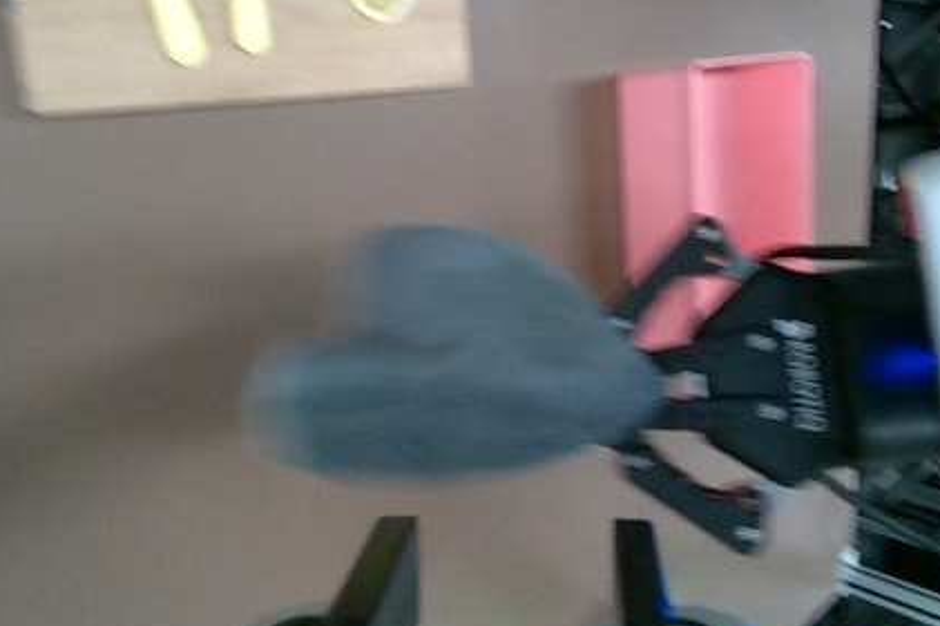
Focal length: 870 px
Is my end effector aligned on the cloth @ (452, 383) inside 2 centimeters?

no

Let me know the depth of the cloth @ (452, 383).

Depth: 30.4 centimeters.

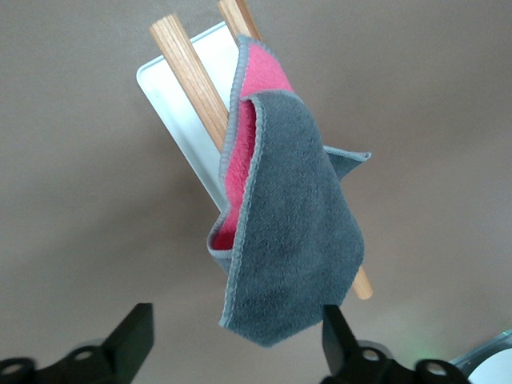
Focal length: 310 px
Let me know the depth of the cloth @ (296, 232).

Depth: 17.6 centimeters.

